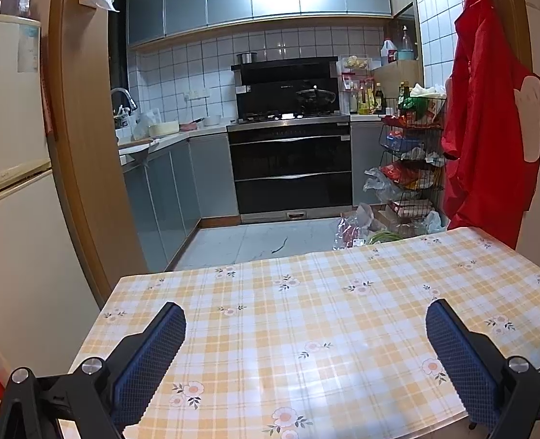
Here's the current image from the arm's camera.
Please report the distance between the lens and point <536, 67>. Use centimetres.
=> 55.5 cm
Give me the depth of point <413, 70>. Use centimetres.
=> 160.4 cm
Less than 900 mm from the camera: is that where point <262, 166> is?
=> No
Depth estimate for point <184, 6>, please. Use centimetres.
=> 197.1 cm
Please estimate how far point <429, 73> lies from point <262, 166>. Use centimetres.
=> 136.4 cm
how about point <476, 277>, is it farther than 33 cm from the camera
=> Yes
